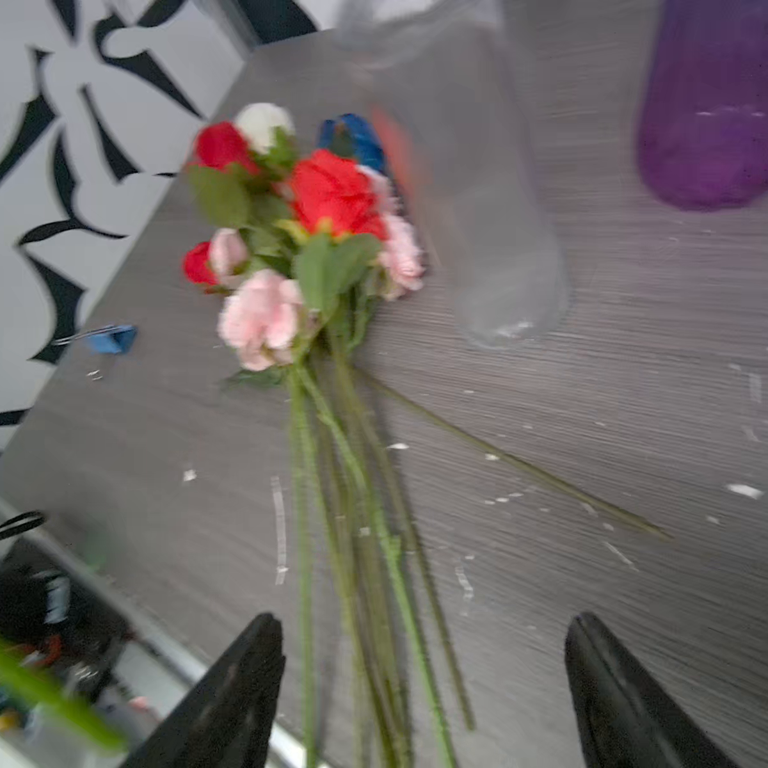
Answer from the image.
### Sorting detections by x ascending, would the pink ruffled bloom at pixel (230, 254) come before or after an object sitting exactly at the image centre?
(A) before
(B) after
(A)

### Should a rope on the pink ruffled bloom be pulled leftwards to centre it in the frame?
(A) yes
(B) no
(B)

